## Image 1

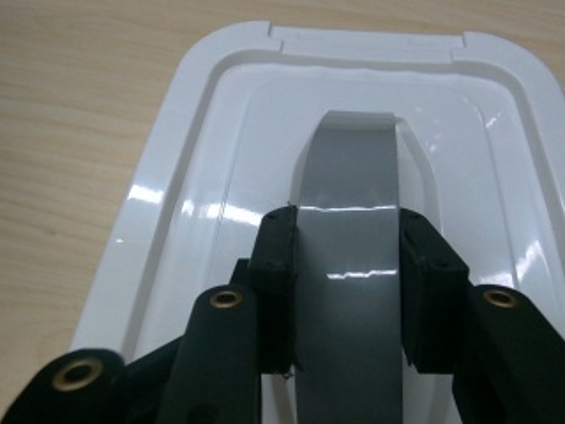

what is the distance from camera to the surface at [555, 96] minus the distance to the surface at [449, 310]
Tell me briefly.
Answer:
It's 10.1 centimetres deeper.
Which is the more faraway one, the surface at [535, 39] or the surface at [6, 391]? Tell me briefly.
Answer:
That would be the surface at [535, 39].
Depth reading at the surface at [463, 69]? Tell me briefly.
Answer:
Around 17.8 centimetres.
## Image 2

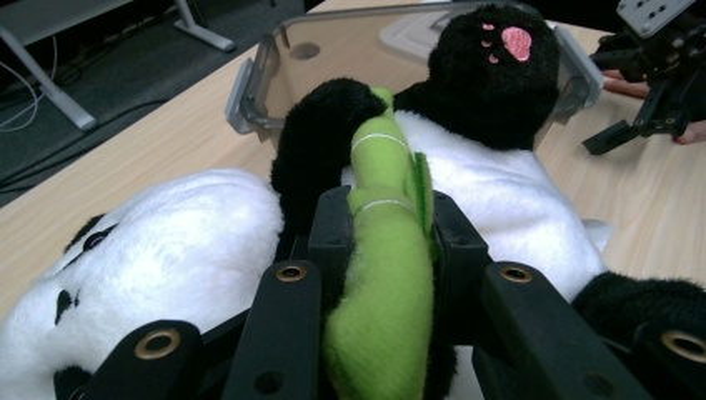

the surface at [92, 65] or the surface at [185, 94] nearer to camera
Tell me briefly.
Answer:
The surface at [185, 94], it seems.
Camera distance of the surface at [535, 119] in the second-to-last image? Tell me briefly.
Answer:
It's roughly 16.1 centimetres from the lens.
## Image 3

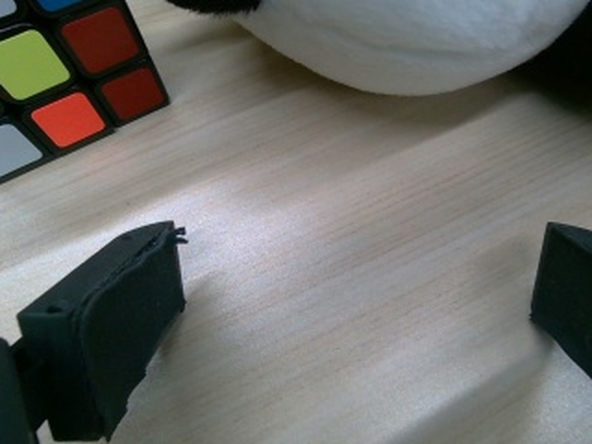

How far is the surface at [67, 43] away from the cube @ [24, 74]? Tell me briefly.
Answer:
approx 1.3 centimetres
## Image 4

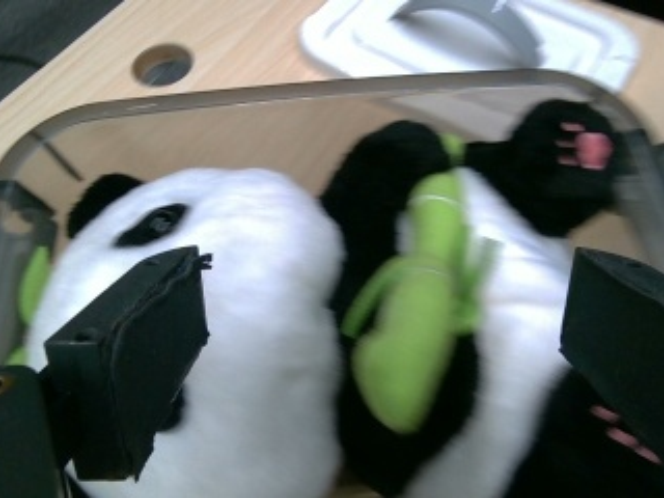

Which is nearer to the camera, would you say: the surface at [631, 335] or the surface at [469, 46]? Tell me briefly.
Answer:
The surface at [631, 335] is closer.
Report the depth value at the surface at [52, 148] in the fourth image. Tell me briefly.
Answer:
Maybe 17.2 centimetres.
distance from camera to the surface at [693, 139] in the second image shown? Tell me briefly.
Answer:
Close to 36.5 centimetres.
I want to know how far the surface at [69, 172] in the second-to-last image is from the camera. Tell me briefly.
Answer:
Approximately 12.3 centimetres.
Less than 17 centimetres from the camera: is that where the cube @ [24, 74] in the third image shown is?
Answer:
Yes
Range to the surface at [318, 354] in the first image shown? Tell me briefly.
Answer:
About 7.7 centimetres from the camera.
